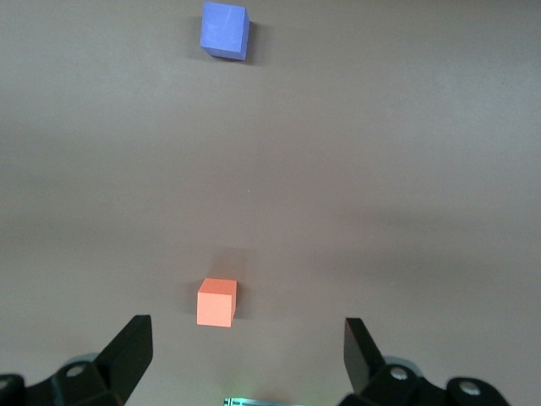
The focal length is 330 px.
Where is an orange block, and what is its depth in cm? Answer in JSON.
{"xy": [216, 295], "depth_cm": 56.9}
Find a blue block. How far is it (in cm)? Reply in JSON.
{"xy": [226, 21], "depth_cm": 46.1}
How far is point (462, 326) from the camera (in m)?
0.633
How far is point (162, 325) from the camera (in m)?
0.649
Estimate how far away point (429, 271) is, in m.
0.607
